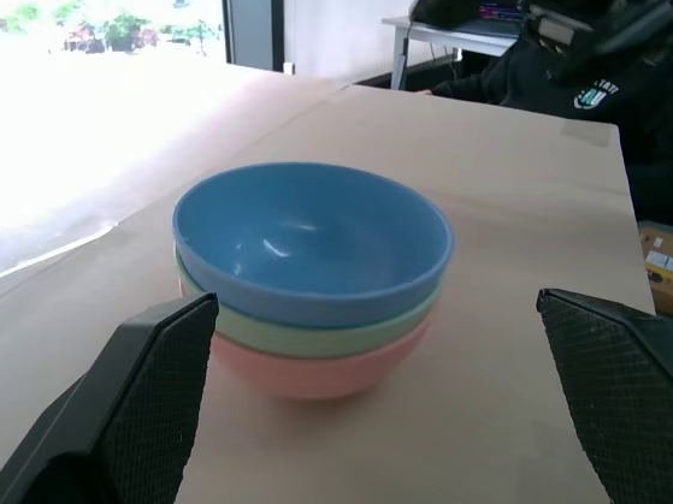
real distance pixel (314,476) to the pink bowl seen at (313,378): 4.4 cm
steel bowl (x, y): Not in view
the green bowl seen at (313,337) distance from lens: 18.9 cm
